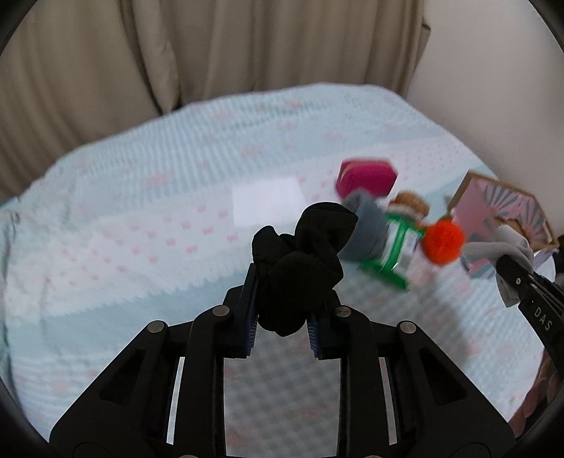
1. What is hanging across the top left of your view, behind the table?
A beige curtain
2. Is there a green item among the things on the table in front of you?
Yes, there is a green item on the table.
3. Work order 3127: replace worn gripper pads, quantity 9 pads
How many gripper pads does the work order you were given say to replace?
9 pads
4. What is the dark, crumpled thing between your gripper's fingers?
It looks like a bunched-up piece of black fabric.
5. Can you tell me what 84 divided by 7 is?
12
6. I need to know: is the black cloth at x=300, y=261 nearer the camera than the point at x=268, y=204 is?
yep
